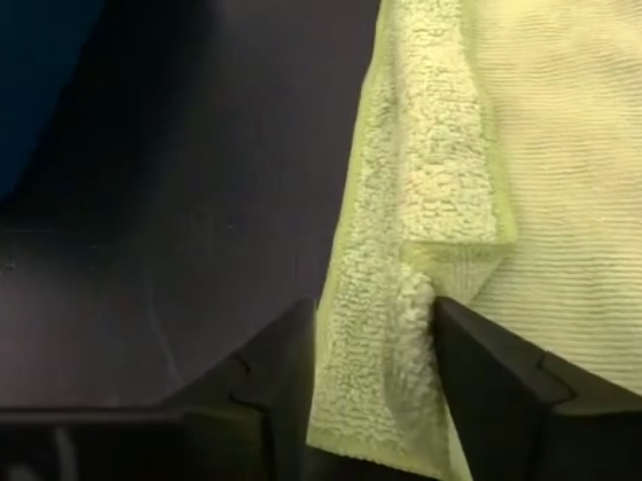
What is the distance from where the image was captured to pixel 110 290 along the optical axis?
166mm

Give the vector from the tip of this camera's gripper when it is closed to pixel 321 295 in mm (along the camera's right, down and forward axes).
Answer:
(-14, -1, 39)

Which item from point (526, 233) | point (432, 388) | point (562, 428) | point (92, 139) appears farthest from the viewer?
point (92, 139)

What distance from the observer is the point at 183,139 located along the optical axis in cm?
19.0

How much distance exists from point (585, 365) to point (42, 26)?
0.27 metres

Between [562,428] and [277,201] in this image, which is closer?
[562,428]

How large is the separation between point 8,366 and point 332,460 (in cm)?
12.5

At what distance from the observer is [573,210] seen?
0.14 m

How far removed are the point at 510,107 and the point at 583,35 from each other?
0.142 feet

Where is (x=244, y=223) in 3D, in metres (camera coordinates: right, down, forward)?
(-0.029, -0.006, 0.166)

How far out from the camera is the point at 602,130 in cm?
14.6

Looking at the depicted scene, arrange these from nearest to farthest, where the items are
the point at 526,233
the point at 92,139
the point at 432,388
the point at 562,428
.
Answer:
the point at 562,428, the point at 432,388, the point at 526,233, the point at 92,139

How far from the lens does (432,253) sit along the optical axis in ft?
0.40

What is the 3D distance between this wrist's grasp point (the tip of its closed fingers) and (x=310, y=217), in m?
0.06

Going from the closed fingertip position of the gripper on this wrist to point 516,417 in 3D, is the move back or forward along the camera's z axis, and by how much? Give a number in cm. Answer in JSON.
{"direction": "back", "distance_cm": 4.4}

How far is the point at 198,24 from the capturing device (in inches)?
8.67

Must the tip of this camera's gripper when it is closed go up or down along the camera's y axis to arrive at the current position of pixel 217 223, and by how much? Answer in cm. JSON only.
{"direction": "up", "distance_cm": 2.7}

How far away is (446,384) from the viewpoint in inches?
3.71

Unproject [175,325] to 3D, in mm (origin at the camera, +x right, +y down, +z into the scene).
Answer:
(-51, 30, 155)

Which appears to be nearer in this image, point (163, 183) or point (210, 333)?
point (210, 333)

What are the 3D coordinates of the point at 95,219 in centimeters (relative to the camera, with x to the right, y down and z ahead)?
(-9.3, -0.9, 18.2)

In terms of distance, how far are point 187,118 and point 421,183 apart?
0.386 feet

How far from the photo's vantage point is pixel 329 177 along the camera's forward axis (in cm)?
16.7

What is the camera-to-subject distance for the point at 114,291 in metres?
0.17

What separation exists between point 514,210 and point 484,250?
1.07 inches

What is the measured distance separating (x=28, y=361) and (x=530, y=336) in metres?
0.17

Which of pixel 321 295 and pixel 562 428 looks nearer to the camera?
pixel 562 428
